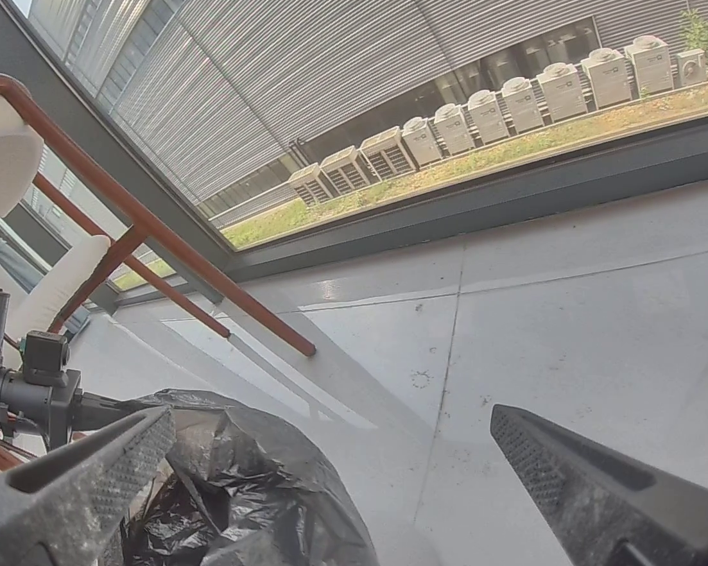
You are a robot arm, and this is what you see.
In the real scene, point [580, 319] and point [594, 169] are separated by 10.5 in, point to point.
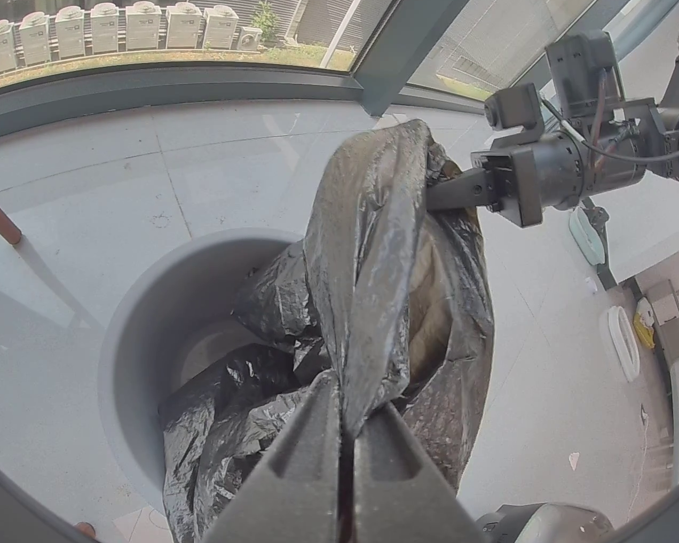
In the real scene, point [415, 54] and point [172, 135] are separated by 26.5 in, point to point.
